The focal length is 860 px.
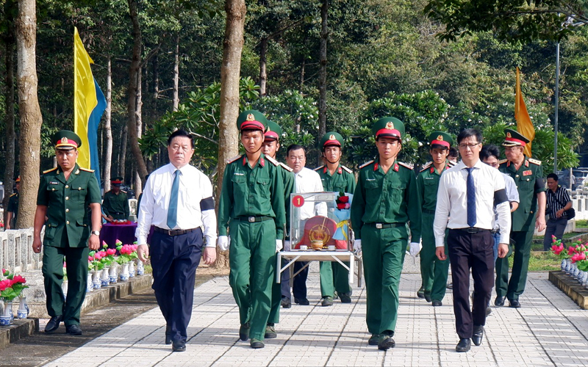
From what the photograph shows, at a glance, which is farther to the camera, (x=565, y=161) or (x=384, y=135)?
(x=565, y=161)

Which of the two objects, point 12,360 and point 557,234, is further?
point 557,234

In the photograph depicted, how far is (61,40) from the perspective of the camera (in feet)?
134

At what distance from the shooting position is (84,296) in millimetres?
9156

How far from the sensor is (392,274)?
797 centimetres

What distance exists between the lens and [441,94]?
5347cm

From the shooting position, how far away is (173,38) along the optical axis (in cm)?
4691

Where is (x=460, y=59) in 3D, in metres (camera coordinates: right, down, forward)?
(10.64, -7.91, 55.03)

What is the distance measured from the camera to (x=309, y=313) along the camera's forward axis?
10297 millimetres

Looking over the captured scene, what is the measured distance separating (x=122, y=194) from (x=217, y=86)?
36.1 ft

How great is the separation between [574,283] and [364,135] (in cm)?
2565

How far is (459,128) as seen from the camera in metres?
48.2

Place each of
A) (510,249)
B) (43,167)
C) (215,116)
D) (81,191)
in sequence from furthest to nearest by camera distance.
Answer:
(43,167) → (215,116) → (510,249) → (81,191)

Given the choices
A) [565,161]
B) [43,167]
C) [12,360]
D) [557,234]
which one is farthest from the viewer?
[43,167]

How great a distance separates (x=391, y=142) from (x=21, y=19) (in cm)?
850

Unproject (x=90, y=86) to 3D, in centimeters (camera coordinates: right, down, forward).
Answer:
(-403, -193, 1708)

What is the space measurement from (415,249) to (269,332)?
1658 millimetres

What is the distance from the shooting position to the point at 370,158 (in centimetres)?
3853

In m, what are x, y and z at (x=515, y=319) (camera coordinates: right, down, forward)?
(2.51, 1.54, 9.74)

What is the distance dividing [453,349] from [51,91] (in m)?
38.2

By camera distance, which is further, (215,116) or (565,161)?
(565,161)

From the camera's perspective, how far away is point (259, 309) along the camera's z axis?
26.4ft

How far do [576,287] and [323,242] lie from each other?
4316 millimetres
